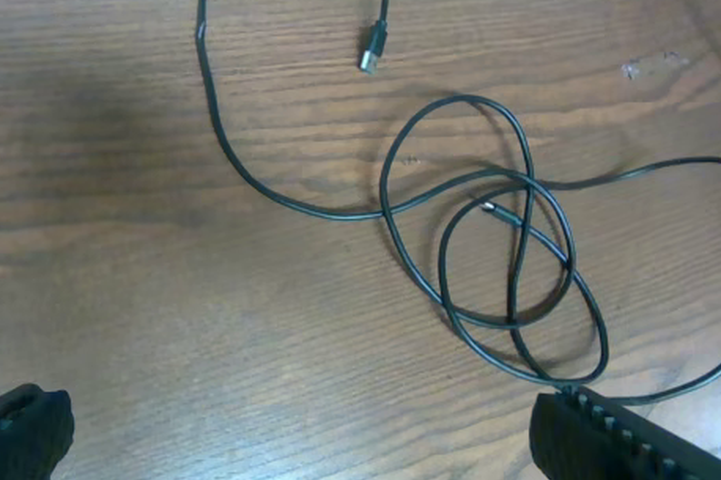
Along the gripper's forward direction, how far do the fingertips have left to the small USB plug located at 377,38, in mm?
304 mm.
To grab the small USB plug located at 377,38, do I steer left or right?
Right.
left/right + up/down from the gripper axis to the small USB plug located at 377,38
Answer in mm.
Right 49 mm and up 39 mm.
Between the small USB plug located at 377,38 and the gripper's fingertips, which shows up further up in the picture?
The small USB plug located at 377,38.
